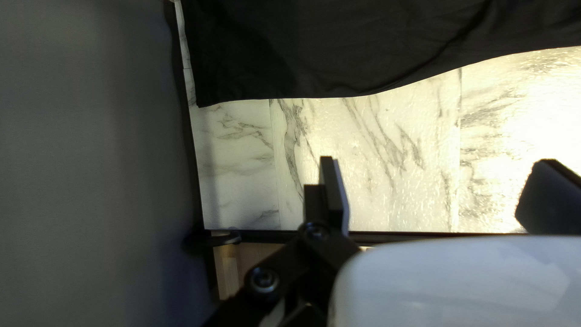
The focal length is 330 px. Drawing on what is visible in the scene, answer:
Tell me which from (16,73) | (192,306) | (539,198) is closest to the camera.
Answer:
(539,198)

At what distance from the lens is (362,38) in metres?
0.515

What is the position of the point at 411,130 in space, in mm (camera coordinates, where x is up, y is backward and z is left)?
(66, -526, -193)

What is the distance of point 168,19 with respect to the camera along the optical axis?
1.919ft

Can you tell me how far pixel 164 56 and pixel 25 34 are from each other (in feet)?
0.775

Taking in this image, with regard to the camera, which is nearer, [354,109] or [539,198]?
[539,198]

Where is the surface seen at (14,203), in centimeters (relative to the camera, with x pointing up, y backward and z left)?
(-3.4, -34.6, 29.4)

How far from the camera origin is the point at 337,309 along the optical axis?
2.73 inches

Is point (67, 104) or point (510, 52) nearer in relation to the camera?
point (67, 104)

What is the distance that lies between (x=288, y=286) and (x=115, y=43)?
0.512 m

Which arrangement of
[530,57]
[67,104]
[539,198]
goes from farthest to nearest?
1. [530,57]
2. [67,104]
3. [539,198]

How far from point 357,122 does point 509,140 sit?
0.230 metres

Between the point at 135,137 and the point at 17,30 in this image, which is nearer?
the point at 17,30

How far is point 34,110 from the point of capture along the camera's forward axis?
1.200ft

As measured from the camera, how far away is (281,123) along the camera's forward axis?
22.54 inches

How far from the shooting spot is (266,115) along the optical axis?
576 mm

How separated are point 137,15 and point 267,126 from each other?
270mm

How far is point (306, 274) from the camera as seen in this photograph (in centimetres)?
9.7

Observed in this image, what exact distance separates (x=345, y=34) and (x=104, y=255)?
487 millimetres

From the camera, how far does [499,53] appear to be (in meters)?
0.472

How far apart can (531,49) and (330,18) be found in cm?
29.3

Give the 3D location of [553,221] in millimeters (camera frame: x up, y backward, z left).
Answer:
(-20, -128, -102)

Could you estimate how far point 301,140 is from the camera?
571 millimetres
